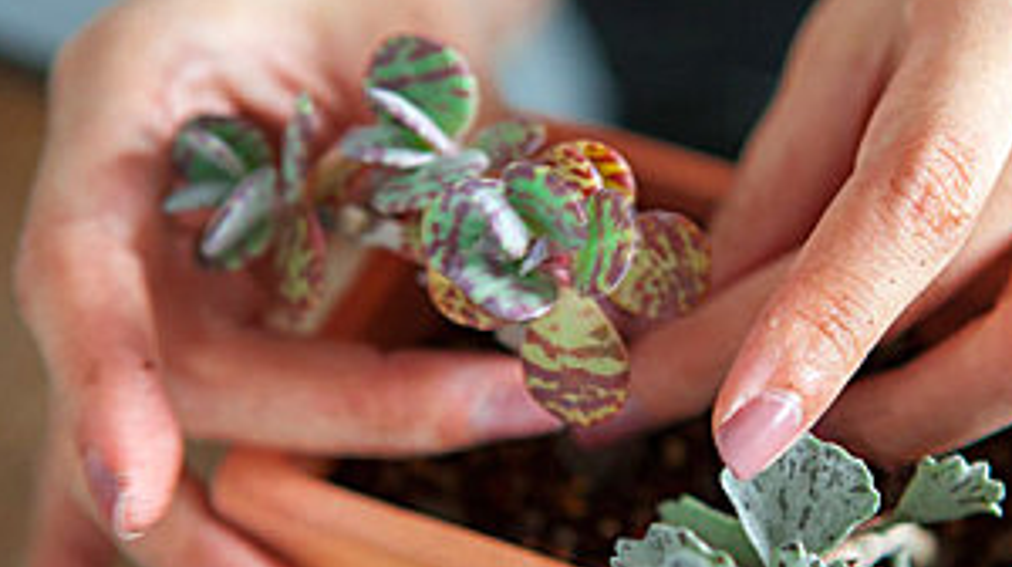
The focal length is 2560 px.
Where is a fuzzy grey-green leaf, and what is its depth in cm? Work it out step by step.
Location: (804, 497)
Endpoints: (737, 514), (875, 484)
Size in pixels = √((875 − 737)² + (514 − 484)²) = 141 px
Real size ≈ 1.8 cm
Depth = focal length × real size / size in pixels = 2560 × 1.8 / 141 = 32.7 cm
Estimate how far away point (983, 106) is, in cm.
33.8
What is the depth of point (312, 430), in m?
0.375
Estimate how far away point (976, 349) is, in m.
0.352
